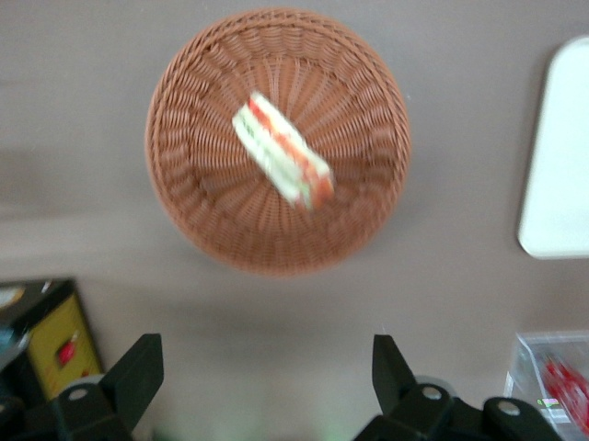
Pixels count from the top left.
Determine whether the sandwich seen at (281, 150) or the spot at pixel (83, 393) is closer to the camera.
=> That's the spot at pixel (83, 393).
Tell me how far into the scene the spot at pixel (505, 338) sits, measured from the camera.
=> Roughly 0.535 meters.
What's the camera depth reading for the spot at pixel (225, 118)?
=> Close to 0.422 meters.
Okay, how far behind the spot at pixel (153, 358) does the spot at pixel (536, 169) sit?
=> Something like 0.305 meters.
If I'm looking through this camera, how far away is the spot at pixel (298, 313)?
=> Close to 0.525 meters.
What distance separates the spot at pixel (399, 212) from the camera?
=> Maybe 0.471 meters.
